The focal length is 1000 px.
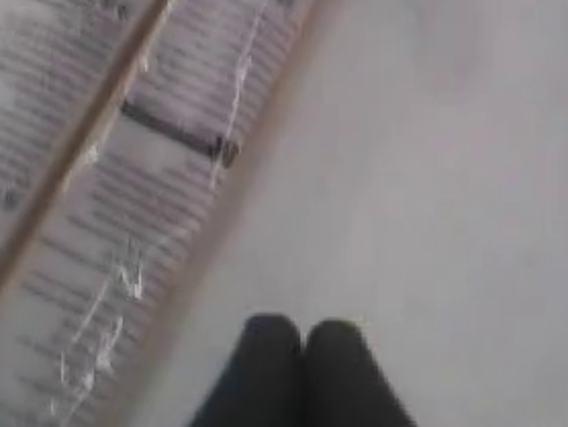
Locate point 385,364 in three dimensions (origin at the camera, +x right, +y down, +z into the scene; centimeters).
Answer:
(3.3, 4.8, 32.9)

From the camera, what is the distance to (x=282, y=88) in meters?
0.338

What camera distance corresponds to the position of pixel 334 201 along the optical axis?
1.101 ft

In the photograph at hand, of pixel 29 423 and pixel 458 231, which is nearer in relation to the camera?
pixel 29 423

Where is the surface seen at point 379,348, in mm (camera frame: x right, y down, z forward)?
(31, 43, 330)

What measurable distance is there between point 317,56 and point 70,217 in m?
0.103

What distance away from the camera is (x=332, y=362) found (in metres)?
0.105

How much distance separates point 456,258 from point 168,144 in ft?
0.341

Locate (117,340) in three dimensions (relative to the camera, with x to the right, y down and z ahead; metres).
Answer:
(-0.049, 0.037, 0.300)

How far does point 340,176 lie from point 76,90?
91mm

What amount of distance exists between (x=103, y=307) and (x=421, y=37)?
0.474 feet

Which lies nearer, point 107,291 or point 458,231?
point 107,291

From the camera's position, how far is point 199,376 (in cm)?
32.0

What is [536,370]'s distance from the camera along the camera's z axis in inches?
13.23

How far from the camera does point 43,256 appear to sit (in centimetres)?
29.3

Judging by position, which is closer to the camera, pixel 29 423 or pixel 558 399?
pixel 29 423

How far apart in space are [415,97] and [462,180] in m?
0.033

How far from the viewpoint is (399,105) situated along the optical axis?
344 millimetres

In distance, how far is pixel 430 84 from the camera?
13.68 inches

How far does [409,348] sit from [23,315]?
12.2cm

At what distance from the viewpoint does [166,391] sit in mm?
318
